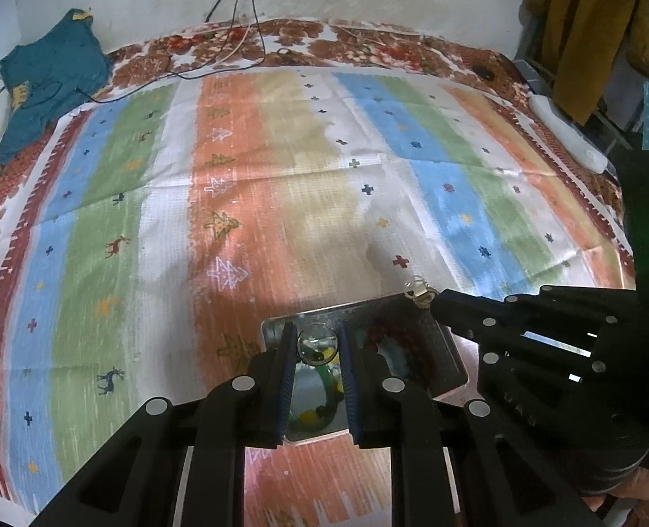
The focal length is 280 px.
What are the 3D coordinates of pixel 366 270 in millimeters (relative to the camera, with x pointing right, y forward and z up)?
(46, 307, -7)

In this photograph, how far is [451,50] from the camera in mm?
800

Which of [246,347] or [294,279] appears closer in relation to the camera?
[246,347]

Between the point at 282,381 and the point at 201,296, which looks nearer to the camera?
the point at 282,381

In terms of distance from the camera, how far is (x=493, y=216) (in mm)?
390

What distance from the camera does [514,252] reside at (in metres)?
0.357

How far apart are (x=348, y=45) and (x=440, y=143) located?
0.524 meters

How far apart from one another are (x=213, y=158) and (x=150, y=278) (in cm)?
20.6

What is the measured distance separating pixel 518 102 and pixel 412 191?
2.943 feet

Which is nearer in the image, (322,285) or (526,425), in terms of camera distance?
(526,425)

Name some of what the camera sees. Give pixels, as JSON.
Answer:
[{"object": "clear glass bead", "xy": [317, 349]}]

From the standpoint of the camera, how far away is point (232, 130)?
415 millimetres

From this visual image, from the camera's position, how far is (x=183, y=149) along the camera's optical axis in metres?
0.379

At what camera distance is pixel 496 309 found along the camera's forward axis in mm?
130

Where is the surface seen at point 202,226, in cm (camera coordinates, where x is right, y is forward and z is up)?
(-14.1, 30.5, 4.3)

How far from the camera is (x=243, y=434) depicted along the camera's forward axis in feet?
0.209

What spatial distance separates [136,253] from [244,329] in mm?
159

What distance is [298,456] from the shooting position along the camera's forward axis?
7.60 inches
